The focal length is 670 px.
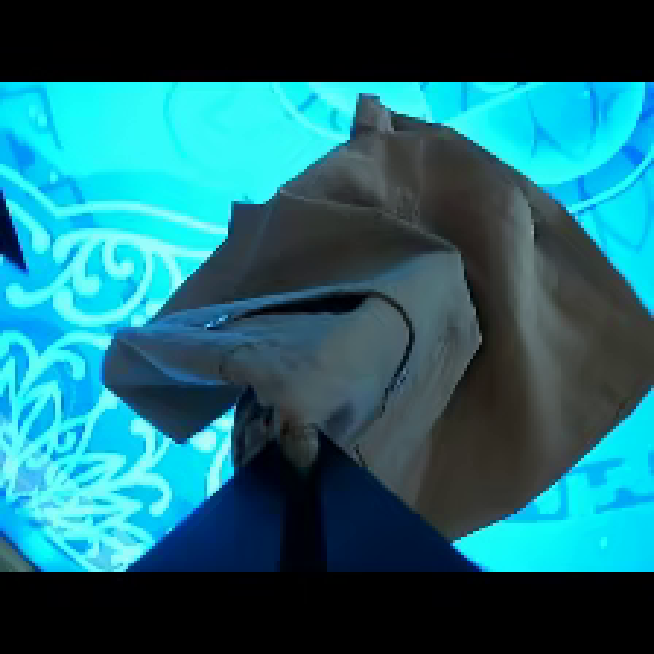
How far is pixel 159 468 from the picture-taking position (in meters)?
0.479

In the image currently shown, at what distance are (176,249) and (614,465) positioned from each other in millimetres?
347

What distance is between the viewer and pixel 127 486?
1.567 ft

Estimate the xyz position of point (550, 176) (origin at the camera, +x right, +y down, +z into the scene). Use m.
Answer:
(0.187, -0.131, 0.472)

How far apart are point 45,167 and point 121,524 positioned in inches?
10.11

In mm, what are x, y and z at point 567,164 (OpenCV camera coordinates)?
(199, -139, 471)

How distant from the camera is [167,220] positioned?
1.550 ft

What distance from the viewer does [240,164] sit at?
0.472m

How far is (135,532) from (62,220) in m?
0.227

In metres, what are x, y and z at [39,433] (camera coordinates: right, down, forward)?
(-0.173, 0.050, 0.472)

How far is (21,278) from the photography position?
46.8cm

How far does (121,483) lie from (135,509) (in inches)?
0.85

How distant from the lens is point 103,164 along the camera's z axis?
0.470 m

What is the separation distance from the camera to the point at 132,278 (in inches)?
18.62

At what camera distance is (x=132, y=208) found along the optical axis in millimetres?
471

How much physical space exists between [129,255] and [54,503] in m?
0.184

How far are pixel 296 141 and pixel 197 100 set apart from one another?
75 mm

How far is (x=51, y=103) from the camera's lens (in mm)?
470
